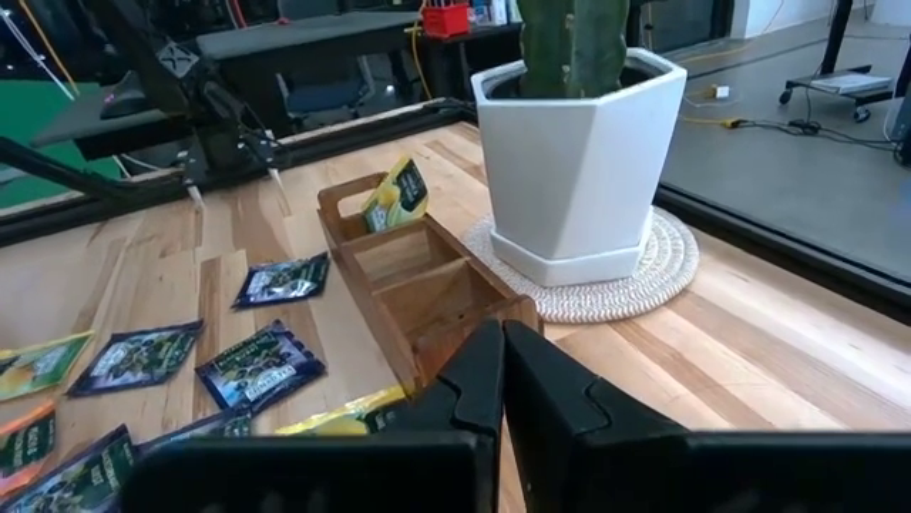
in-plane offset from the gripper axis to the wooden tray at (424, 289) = Left 38 mm and down 70 mm
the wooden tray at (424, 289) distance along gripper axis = 182 mm
